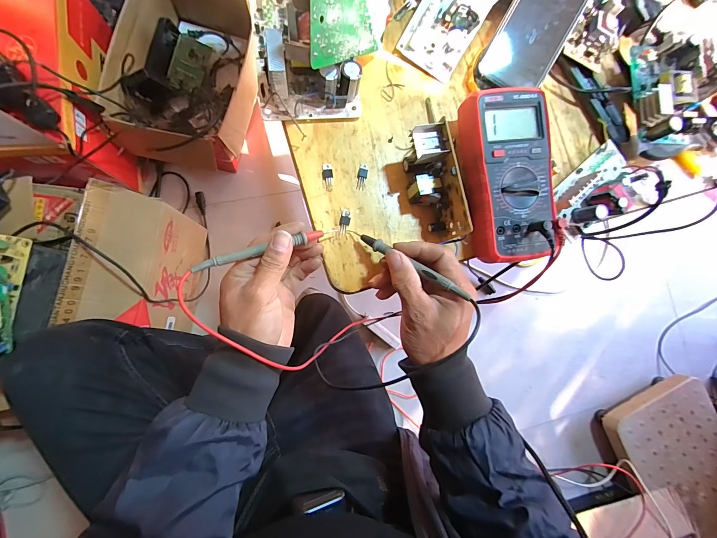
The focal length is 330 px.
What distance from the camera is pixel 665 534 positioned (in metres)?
0.762

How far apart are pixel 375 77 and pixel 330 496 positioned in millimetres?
466

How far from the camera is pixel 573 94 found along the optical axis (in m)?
0.411

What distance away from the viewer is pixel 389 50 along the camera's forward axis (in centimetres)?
38.8

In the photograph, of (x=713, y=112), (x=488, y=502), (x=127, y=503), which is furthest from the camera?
(x=713, y=112)

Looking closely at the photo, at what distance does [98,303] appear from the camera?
1.704 feet

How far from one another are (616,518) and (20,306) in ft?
4.039

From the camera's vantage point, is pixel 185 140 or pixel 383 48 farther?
pixel 185 140

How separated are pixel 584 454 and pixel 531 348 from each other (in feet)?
1.195

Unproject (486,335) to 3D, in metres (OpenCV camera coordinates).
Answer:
(0.375, 0.195, 0.962)

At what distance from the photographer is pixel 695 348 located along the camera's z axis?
1006 mm

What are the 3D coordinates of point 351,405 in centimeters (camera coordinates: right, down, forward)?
(-1.1, 22.1, 53.3)

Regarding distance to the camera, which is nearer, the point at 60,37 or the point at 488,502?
the point at 488,502

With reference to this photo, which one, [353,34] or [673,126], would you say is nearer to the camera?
[353,34]

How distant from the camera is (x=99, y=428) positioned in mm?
397

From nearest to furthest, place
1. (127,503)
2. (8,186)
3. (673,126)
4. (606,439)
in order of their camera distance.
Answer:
(127,503) → (673,126) → (8,186) → (606,439)

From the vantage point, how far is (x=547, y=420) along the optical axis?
964mm

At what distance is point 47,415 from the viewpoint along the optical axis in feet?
1.257

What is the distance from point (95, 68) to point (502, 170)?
0.860 m

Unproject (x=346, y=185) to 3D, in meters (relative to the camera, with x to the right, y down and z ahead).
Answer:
(-0.014, -0.094, 0.367)

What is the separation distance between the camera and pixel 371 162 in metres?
0.372

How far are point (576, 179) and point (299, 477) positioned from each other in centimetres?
47.6

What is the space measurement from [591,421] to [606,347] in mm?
227
